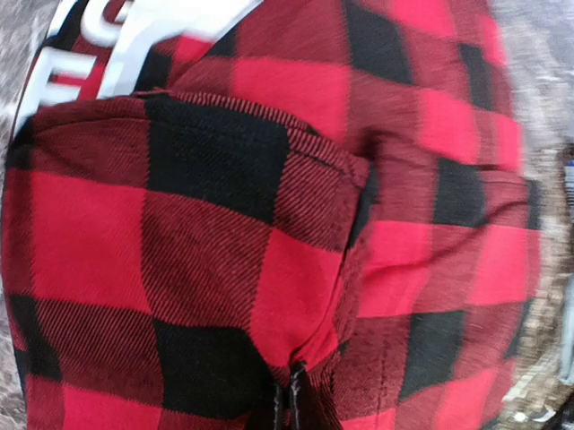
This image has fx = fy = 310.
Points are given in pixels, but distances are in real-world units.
### How far is point (450, 404) to point (255, 197)? Reply in plain English.
~5.6 in

### how far between point (150, 279) and point (54, 400)
Reply in plain English.
2.4 in

### Which sits further from the lens, point (367, 311) or point (150, 279)? Reply in plain English.
Point (367, 311) is more distant.

### Tell me which of point (368, 72) and point (54, 400) sits nearer to the lens. Reply in plain English.
Point (54, 400) is closer.

### Guess how far point (255, 197) is from the lens. Reply in plain English.
The depth is 3.4 in.

### Please report the distance between the lens and point (380, 25). Reply in plain English.
About 4.4 in from the camera.

### need distance point (368, 72) to point (380, 25)
Reply in plain English.
approx 1.2 in

